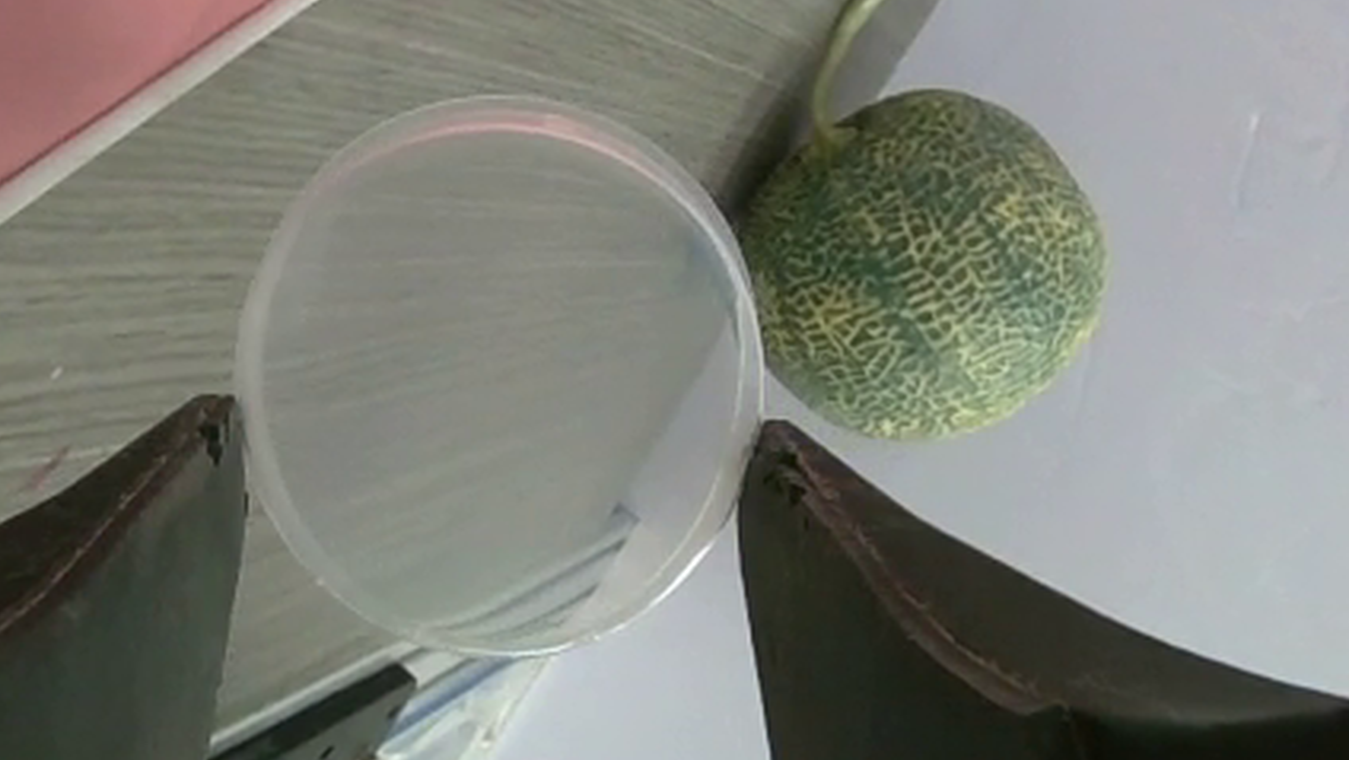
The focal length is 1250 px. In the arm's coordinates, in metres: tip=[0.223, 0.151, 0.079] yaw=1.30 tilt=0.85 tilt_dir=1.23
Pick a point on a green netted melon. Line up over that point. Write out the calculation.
Green netted melon: pixel (924, 252)
Spot straight below the gripper: (490, 441)
Offset right in the picture ≈ 0.210 m
Offset up in the picture ≈ -0.169 m (as if seen from straight overhead; perspective puts the point's pixel above the landing spot)
Picture right, in the arm's axes = (cos(yaw), sin(yaw)) = (cos(1.30), sin(1.30)) = (0.267, 0.964)
Picture up, in the arm's axes = (-sin(yaw), cos(yaw)) = (-0.964, 0.267)
Move = offset right · picture right + offset up · picture up = 0.210 · (0.267, 0.964) + (-0.169) · (-0.964, 0.267) = (0.219, 0.157) m
New position = tip + move = (0.223, 0.151) + (0.219, 0.157) = (0.442, 0.308) m
Length of the move = √(0.219² + 0.157²) = 0.269 m
Lined up to begin with (within 0.02 m)? 0.269 ≥ 0.02, so no
